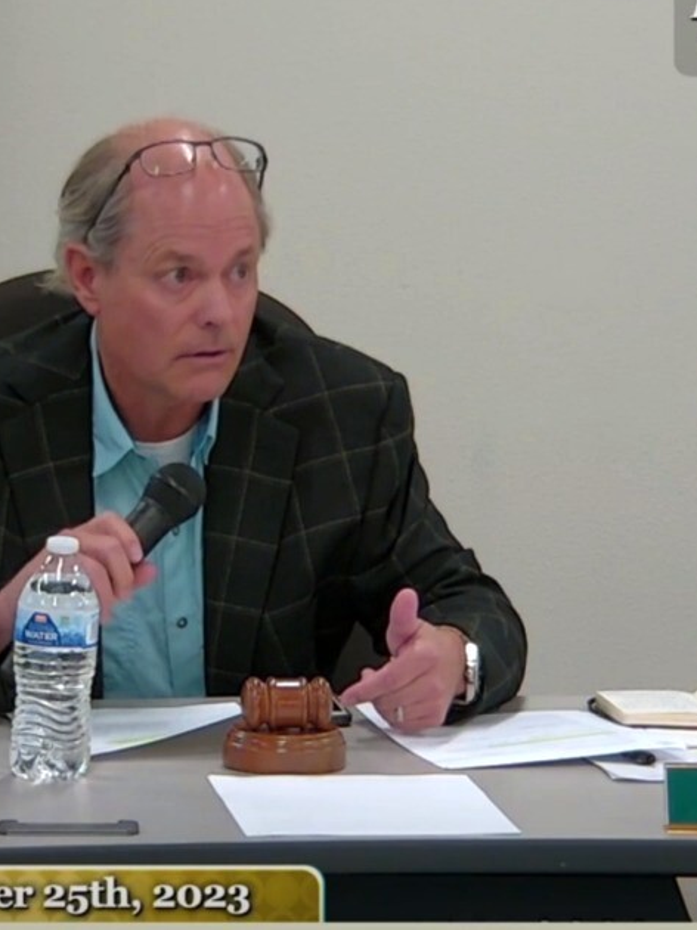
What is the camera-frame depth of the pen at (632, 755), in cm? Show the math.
Edge pixels: (588, 699), (651, 765)
Physical size across the view ≈ 7.7 cm
Size in pixels = √((651 - 588)² + (765 - 699)²) = 91 px
Focal length ≈ 6770 px
Depth = focal length × physical size / size in pixels = 6770 × 7.7 / 91 = 572.8 cm
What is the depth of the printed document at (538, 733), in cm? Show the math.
Edge pixels: (387, 737), (684, 745)
Physical size across the view ≈ 25.2 cm
Size in pixels = √((684 - 387)² + (745 - 737)²) = 297 px
Depth = focal length × physical size / size in pixels = 6770 × 25.2 / 297 = 574.4 cm
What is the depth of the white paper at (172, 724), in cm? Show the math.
Edge pixels: (90, 727), (239, 714)
Physical size across the view ≈ 12.7 cm
Size in pixels = √((239 - 90)² + (727 - 714)²) = 150 px
Depth = focal length × physical size / size in pixels = 6770 × 12.7 / 150 = 573.2 cm
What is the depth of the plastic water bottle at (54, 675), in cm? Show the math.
Edge pixels: (63, 535), (46, 783)
Physical size across the view ≈ 20.5 cm
Size in pixels = √((63 - 46)² + (783 - 535)²) = 249 px
Depth = focal length × physical size / size in pixels = 6770 × 20.5 / 249 = 557.4 cm
